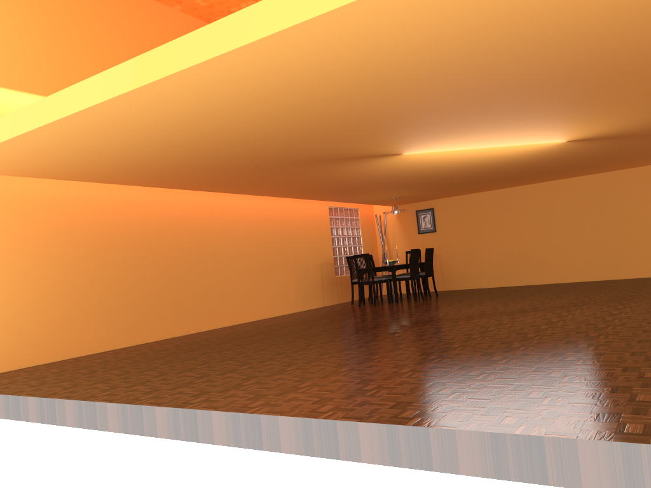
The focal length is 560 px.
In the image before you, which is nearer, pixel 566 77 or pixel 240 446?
pixel 240 446

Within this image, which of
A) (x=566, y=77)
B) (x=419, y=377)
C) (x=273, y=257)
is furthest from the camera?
(x=273, y=257)

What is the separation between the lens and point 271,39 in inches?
102

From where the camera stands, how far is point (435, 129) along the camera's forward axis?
187 inches

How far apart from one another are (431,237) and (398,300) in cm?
206

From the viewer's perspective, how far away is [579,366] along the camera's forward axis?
2952 millimetres

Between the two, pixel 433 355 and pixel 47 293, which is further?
pixel 47 293

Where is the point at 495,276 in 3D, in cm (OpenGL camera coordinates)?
(301, -57, -999)

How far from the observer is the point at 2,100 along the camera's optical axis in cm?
533

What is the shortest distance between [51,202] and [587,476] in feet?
17.6

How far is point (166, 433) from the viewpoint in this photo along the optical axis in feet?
9.74

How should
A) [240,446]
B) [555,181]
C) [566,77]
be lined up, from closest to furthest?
[240,446]
[566,77]
[555,181]

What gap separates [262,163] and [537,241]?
593 centimetres

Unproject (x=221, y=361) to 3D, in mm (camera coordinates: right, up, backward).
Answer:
(-814, -918, -4415)

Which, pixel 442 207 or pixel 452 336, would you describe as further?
pixel 442 207

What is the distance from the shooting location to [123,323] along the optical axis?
6.18m

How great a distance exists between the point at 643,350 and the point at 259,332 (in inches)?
159

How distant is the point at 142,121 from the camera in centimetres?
368

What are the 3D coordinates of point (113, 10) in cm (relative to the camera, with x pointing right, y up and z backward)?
(-245, 270, -652)

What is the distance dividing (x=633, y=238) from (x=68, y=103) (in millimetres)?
8372

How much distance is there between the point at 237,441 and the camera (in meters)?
2.70

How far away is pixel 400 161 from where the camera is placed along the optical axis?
6.10 metres

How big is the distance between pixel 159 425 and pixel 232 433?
1.71ft
